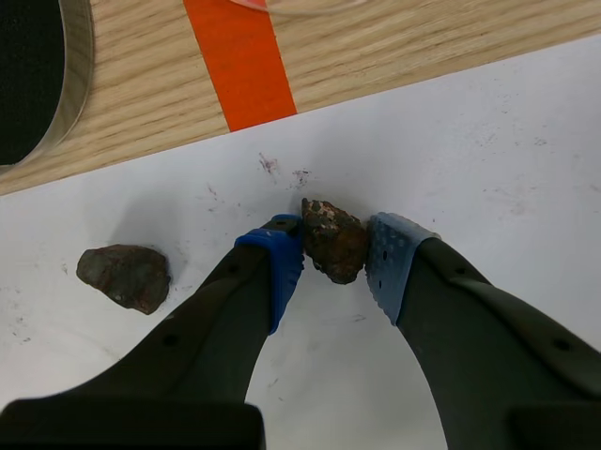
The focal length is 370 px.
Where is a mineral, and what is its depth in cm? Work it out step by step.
Location: (331, 239)
Edge pixels: (302, 241), (367, 241)
Size in the image = 367 - 302 = 65 px
Actual size ~ 2.0 cm
Depth = focal length * actual size / size in the image = 370 * 2.0 / 65 = 11.4 cm
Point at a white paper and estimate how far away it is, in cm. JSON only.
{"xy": [488, 141], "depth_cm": 10.3}
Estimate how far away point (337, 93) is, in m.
0.10
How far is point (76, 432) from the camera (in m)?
0.05
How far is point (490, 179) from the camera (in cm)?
10.8
